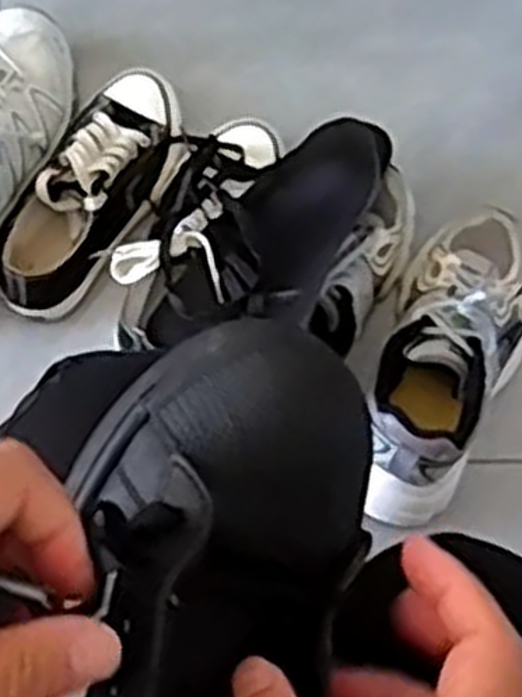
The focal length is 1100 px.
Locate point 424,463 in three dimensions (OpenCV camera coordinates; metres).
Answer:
(0.115, 0.081, 0.796)

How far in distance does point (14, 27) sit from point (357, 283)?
0.397 metres

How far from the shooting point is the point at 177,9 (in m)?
1.074

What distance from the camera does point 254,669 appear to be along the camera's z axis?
1.065 ft

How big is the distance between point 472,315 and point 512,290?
0.101 meters

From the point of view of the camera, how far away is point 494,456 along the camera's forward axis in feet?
2.914

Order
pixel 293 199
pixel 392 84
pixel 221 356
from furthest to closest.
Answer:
pixel 392 84, pixel 293 199, pixel 221 356

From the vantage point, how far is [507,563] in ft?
1.478

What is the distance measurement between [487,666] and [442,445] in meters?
0.490

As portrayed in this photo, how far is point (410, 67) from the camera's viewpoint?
1059 mm

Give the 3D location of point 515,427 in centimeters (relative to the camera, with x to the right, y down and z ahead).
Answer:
(20.3, 6.2, 90.4)

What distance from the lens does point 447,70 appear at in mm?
1062

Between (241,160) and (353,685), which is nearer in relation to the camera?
(353,685)

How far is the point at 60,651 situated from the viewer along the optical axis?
27.5 centimetres

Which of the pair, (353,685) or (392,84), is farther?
(392,84)

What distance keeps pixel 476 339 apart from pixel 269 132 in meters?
0.276

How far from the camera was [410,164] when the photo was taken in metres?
1.012

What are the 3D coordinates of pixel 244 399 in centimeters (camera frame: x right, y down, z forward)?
(-0.5, 1.5, 32.7)

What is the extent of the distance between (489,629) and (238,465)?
81 mm

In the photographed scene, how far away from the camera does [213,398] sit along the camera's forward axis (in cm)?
33.1

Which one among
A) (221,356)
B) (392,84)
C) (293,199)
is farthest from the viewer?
(392,84)

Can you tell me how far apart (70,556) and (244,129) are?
0.713 m
